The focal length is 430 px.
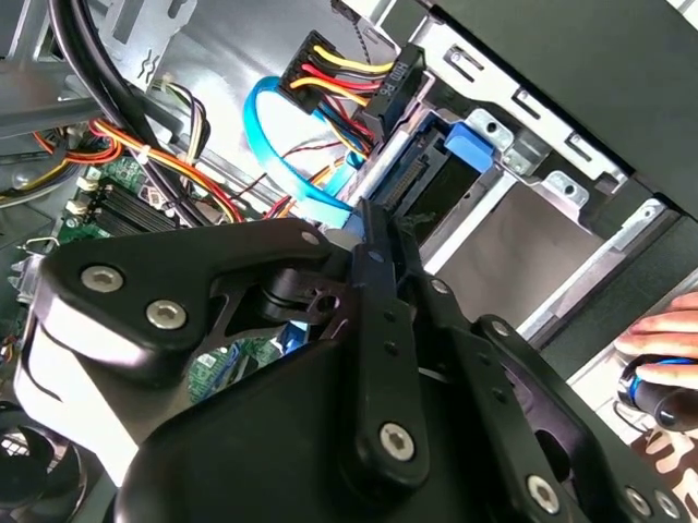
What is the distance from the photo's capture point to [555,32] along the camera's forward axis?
11.7cm

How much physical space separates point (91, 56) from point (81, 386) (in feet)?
0.535

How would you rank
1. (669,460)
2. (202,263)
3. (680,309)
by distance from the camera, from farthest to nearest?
1. (669,460)
2. (680,309)
3. (202,263)

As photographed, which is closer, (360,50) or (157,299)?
(157,299)

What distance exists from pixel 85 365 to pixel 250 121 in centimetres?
10.4

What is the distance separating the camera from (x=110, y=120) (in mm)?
205

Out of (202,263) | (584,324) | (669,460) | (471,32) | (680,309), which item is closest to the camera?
(202,263)

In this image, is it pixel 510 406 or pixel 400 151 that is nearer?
pixel 510 406

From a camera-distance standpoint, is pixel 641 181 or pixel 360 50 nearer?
pixel 641 181

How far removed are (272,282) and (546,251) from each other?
0.496 feet

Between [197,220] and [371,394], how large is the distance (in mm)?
205

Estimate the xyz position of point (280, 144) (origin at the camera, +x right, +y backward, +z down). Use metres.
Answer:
(-0.047, -0.304, -0.081)

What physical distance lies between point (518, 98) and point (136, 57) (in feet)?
0.663

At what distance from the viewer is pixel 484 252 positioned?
275mm

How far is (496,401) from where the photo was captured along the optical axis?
3.16 inches

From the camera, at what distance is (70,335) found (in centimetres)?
6.7

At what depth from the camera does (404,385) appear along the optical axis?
7.5cm

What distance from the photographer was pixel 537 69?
0.396ft

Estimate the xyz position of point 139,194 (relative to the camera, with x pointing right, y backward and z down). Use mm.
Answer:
(-145, -298, -45)

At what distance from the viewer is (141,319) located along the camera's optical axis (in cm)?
6.7

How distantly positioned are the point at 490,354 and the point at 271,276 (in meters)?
0.053

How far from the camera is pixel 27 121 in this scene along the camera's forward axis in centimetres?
21.0

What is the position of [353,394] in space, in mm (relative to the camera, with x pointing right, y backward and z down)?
(1, -71, 22)
